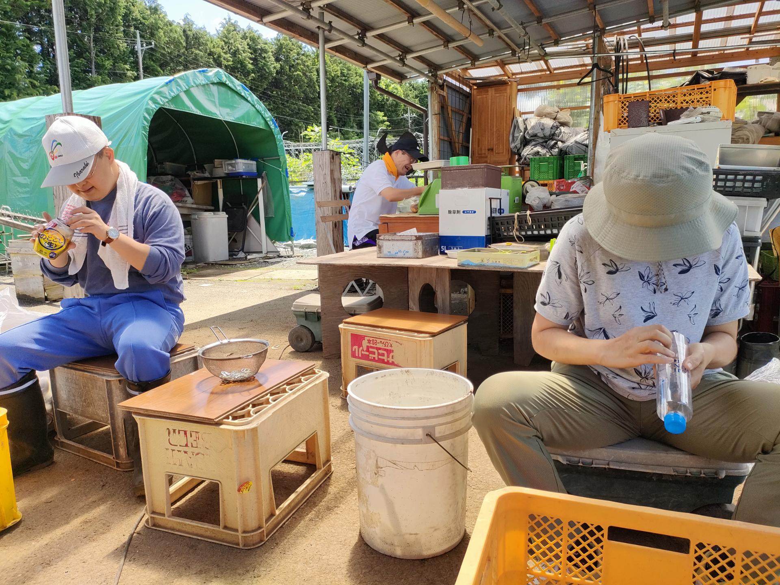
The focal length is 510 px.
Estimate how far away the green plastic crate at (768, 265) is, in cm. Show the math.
Edges: (769, 249), (768, 278)
Real size ≈ 24.2 cm
Apparent size = sqrt((769 - 768)^2 + (278 - 249)^2) = 29 px
Distance from the camera = focal length * real size / apparent size = 510 * 24.2 / 29 = 425.6 cm
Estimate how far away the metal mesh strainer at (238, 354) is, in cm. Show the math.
Edges: (199, 349), (260, 367)
Real size ≈ 26.8 cm
Apparent size = sqrt((260 - 199)^2 + (367 - 349)^2) = 64 px
Distance from the camera = focal length * real size / apparent size = 510 * 26.8 / 64 = 213.6 cm
